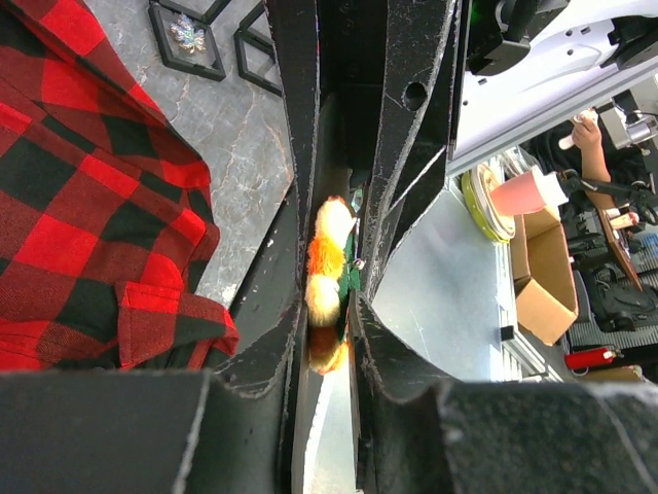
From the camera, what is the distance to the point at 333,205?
0.498ft

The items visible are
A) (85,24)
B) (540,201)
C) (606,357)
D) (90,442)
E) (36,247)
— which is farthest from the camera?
(606,357)

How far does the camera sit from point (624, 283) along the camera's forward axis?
3.611m

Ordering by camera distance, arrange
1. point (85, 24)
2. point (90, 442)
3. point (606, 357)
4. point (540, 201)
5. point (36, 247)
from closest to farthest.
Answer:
point (90, 442), point (36, 247), point (85, 24), point (540, 201), point (606, 357)

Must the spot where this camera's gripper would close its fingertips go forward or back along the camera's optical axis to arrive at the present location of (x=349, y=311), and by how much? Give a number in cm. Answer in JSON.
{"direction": "back", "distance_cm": 2.3}

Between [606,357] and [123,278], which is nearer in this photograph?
[123,278]

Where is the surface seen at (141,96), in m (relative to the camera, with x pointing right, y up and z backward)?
(-0.168, 0.133, -0.348)

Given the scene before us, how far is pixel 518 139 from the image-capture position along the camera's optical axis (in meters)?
0.756

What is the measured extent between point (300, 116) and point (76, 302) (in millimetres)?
201

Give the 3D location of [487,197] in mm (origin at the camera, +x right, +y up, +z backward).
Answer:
(324, 110, -849)

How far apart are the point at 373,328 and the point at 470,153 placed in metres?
0.792

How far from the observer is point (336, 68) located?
16.6cm

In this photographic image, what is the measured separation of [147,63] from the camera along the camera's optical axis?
38.0cm

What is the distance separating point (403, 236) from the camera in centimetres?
18.4

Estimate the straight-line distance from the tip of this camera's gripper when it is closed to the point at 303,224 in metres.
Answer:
0.030

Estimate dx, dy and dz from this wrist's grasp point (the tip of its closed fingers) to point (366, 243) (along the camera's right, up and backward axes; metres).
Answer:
(0.014, 0.021, -0.001)

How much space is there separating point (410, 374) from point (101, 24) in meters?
0.426

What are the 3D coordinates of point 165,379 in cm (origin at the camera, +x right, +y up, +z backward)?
(-1.4, -1.1, -3.4)

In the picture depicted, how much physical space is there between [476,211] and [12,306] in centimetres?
79.8

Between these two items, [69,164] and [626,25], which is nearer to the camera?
[69,164]

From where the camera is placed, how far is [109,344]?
0.260m

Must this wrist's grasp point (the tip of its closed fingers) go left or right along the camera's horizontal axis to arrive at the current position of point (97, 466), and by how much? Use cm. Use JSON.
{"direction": "left", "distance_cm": 1.6}

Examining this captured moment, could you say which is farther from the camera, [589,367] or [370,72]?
[589,367]

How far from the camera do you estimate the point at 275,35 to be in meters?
0.146

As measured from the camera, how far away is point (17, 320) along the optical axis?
0.237 meters

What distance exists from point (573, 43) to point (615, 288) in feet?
13.300

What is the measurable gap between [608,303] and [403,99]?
14.391 feet
